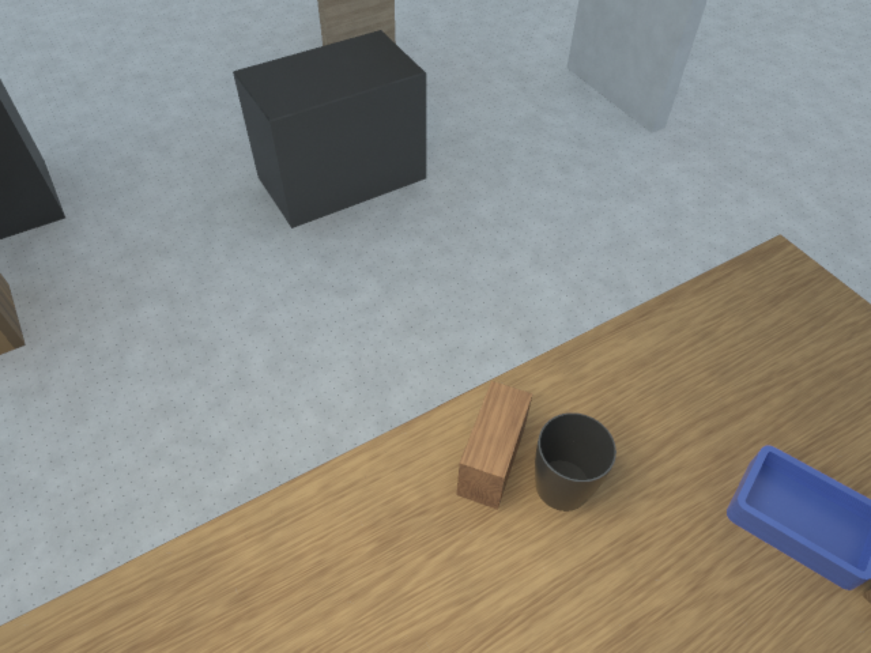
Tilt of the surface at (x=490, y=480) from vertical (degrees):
1 degree
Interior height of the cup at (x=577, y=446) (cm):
10 cm
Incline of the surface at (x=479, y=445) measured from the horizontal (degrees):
0 degrees
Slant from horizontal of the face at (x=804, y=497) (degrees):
1 degree
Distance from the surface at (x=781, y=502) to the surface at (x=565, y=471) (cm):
27 cm
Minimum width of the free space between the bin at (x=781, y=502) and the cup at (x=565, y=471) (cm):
16 cm
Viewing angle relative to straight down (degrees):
39 degrees
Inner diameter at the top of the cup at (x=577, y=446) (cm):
9 cm
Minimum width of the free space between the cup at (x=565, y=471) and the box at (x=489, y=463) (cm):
2 cm
